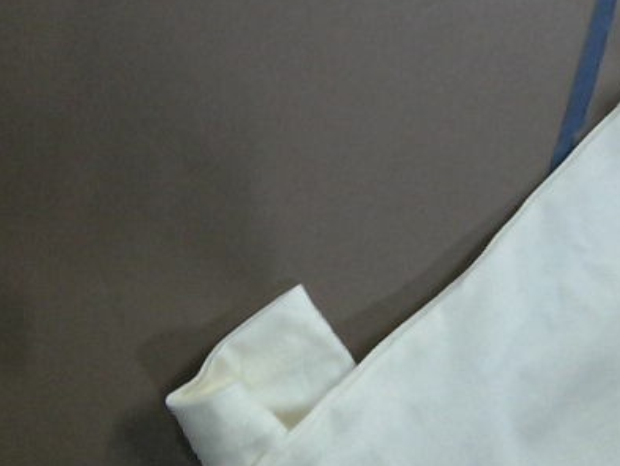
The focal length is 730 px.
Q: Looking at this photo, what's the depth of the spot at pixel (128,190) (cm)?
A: about 23.2 centimeters
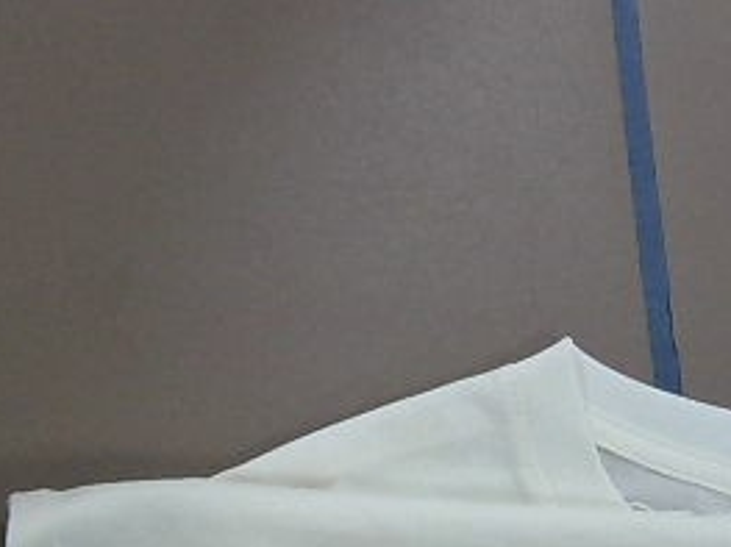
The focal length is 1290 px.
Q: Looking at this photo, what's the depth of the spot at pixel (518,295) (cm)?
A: about 40.7 centimeters
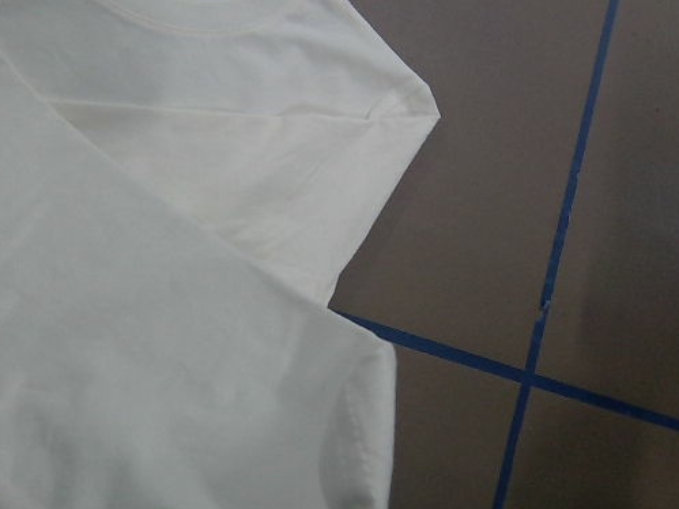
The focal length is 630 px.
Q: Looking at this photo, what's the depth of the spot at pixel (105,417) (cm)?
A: about 30.7 centimeters
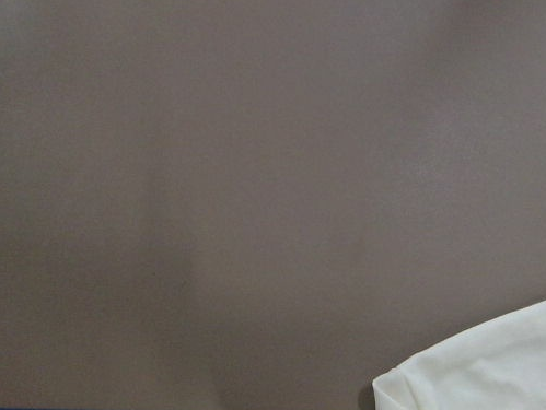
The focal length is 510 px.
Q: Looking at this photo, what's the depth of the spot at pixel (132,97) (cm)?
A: about 27.4 centimeters
